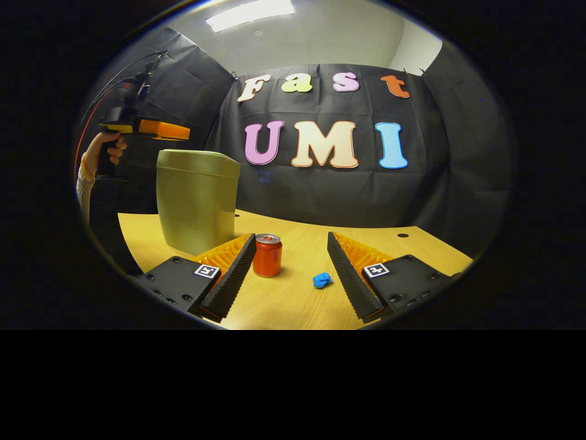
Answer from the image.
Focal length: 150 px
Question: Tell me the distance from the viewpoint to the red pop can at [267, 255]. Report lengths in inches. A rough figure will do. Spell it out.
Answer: Nine inches

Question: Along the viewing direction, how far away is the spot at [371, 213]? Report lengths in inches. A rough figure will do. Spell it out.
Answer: Twenty-six inches

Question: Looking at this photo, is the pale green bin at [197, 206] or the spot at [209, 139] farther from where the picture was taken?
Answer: The spot at [209, 139]

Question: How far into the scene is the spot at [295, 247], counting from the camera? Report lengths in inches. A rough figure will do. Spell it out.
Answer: Seventeen inches

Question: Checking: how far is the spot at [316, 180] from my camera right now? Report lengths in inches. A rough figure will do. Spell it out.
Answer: Thirty-two inches

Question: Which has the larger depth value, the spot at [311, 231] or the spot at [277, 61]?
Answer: The spot at [277, 61]

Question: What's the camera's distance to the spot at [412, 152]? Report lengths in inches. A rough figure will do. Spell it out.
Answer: Twenty-five inches

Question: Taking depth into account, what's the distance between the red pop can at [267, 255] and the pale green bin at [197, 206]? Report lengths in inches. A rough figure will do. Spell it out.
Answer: Eight inches

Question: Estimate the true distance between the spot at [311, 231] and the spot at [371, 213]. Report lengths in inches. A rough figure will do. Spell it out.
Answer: Thirteen inches

